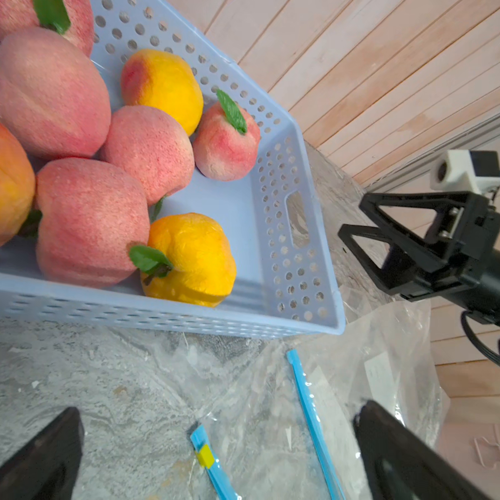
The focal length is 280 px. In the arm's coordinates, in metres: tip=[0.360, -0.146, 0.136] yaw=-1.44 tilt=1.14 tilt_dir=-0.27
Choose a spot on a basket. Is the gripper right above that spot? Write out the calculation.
Basket: at (285, 299)
Where the gripper would land: (96, 421)
Gap right in the picture ≈ 0.146 m
Gap up in the picture ≈ 0.099 m
Picture right, in the arm's axes = (cos(yaw), sin(yaw)) = (cos(-1.44), sin(-1.44)) = (0.130, -0.991)
Picture up, in the arm's axes = (-sin(yaw), cos(yaw)) = (0.991, 0.130)
Move = gap right × picture right + gap up × picture up = 0.146 × (0.130, -0.991) + 0.099 × (0.991, 0.130) = (0.117, -0.132) m
New position = tip + move = (0.360, -0.146) + (0.117, -0.132) = (0.477, -0.278) m
Distance to move = √(0.117² + (-0.132)²) = 0.176 m
Lined up (within 0.02 m)? 0.176 ≥ 0.02, so no
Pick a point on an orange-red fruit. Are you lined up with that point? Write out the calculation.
Orange-red fruit: at (91, 198)
Where the gripper would land: (96, 421)
Gap right in the picture ≈ -0.049 m
Gap up in the picture ≈ 0.095 m
Picture right, in the arm's axes = (cos(yaw), sin(yaw)) = (cos(-1.44), sin(-1.44)) = (0.130, -0.991)
Picture up, in the arm's axes = (-sin(yaw), cos(yaw)) = (0.991, 0.130)
Move = gap right × picture right + gap up × picture up = -0.049 × (0.130, -0.991) + 0.095 × (0.991, 0.130) = (0.088, 0.061) m
New position = tip + move = (0.360, -0.146) + (0.088, 0.061) = (0.448, -0.085) m
Distance to move = √(0.088² + 0.061²) = 0.107 m
Lined up (within 0.02 m)? 0.107 ≥ 0.02, so no
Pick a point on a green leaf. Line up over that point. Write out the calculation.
Green leaf: at (232, 111)
Where the gripper would land: (96, 421)
Gap right in the picture ≈ 0.044 m
Gap up in the picture ≈ 0.235 m
Picture right, in the arm's axes = (cos(yaw), sin(yaw)) = (cos(-1.44), sin(-1.44)) = (0.130, -0.991)
Picture up, in the arm's axes = (-sin(yaw), cos(yaw)) = (0.991, 0.130)
Move = gap right × picture right + gap up × picture up = 0.044 × (0.130, -0.991) + 0.235 × (0.991, 0.130) = (0.239, -0.013) m
New position = tip + move = (0.360, -0.146) + (0.239, -0.013) = (0.599, -0.159) m
Distance to move = √(0.239² + (-0.013)²) = 0.239 m
Lined up already (within 0.02 m)? 0.239 ≥ 0.02, so no
